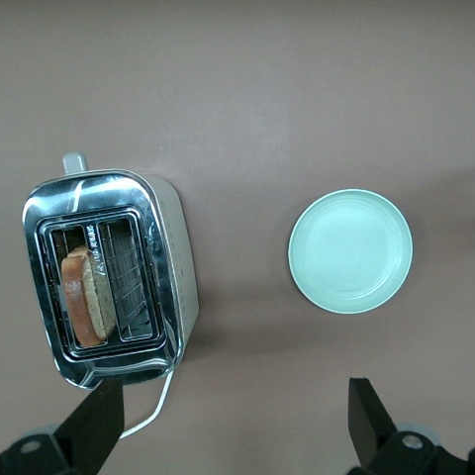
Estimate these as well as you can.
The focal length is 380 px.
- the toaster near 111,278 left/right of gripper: left
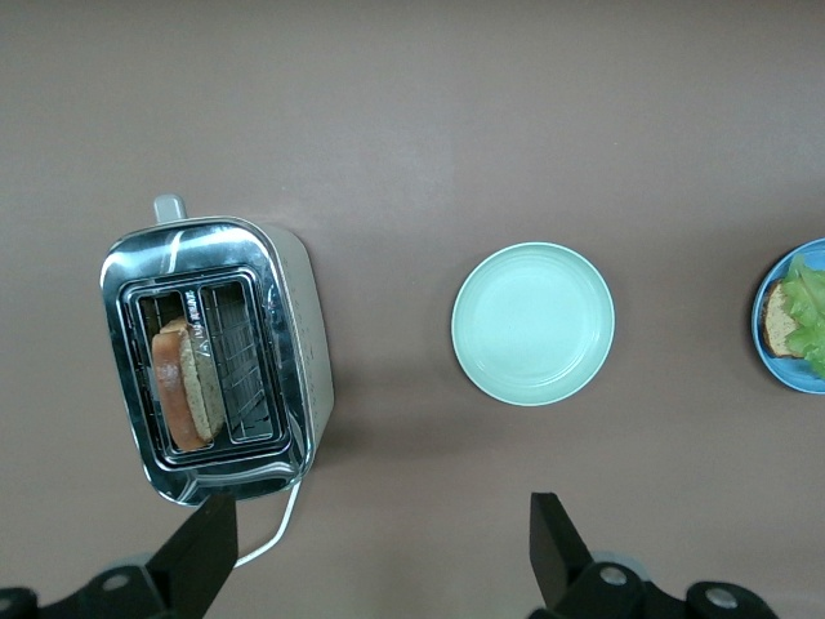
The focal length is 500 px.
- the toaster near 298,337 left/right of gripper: left
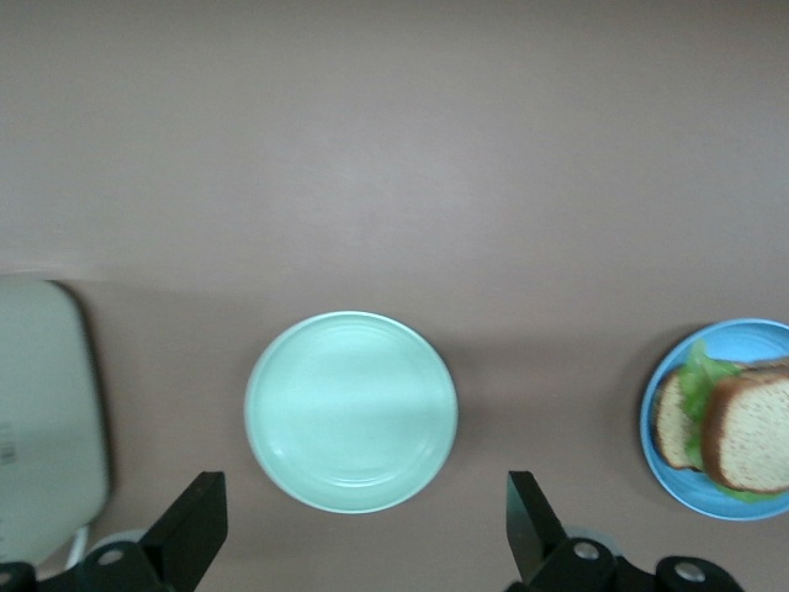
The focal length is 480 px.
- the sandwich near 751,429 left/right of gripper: right
